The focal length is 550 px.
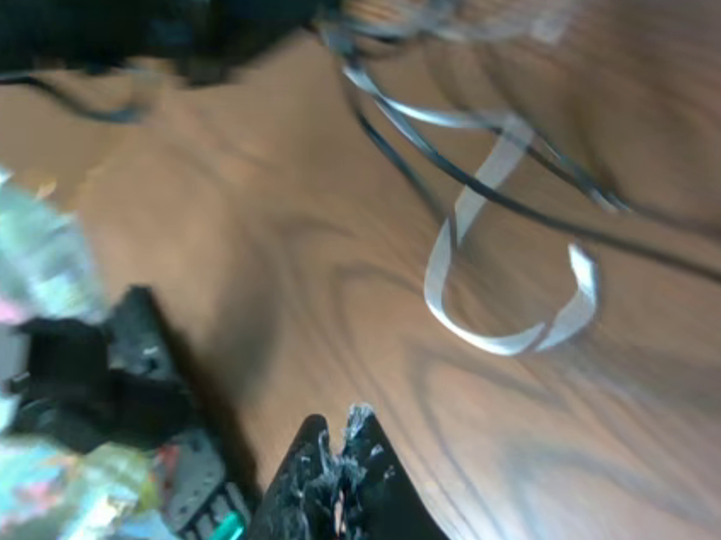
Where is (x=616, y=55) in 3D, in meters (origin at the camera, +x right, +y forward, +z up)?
(0.179, 0.398, 0.151)

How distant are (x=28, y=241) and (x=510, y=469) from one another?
0.88 m

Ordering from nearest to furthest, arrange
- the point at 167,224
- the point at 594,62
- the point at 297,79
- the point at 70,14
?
the point at 70,14 → the point at 594,62 → the point at 297,79 → the point at 167,224

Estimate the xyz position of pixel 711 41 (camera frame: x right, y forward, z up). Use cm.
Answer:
(22.1, 36.2, 14.5)

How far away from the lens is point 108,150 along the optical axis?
88.1 centimetres

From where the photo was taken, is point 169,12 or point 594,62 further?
point 594,62

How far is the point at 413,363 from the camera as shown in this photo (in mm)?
393

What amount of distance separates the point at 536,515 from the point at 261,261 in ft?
1.08

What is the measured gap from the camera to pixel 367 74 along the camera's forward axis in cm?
55.5

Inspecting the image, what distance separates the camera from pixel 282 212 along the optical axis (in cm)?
54.7

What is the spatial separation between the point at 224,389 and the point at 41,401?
162mm

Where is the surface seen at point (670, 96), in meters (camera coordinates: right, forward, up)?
(0.196, 0.363, 0.111)

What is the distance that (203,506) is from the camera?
0.43 meters

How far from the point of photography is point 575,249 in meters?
0.36

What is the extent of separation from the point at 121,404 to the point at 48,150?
0.59 m

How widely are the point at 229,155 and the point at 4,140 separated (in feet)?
1.36

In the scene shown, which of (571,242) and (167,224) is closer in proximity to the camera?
(571,242)

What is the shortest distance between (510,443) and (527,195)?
0.555 ft

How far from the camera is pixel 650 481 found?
0.940 ft

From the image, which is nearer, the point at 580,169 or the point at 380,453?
the point at 380,453

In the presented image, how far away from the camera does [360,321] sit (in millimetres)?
435

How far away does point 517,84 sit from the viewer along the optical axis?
43.9cm

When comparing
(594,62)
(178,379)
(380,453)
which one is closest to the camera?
(380,453)
